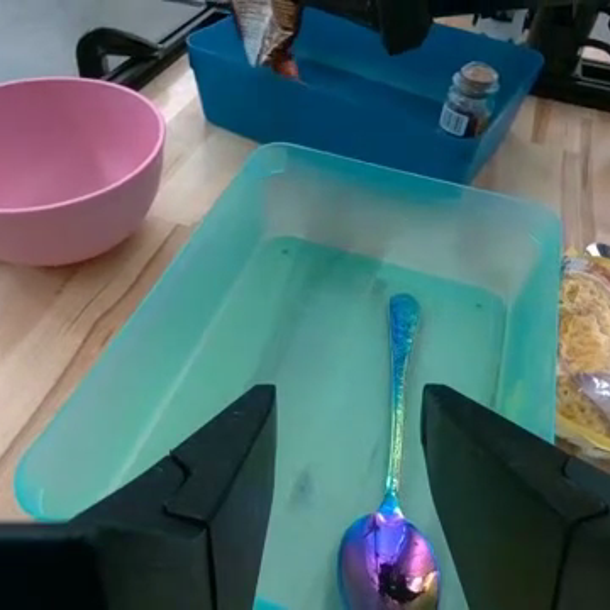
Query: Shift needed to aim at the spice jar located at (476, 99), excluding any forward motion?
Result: 131 mm to the right, then 65 mm up
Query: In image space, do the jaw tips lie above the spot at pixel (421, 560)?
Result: yes
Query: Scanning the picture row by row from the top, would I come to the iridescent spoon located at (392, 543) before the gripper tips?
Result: no
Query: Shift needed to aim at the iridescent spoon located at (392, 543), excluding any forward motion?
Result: 27 mm to the right, then 113 mm down
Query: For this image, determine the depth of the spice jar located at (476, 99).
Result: 449 mm
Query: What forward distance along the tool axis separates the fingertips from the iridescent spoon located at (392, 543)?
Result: 84 mm
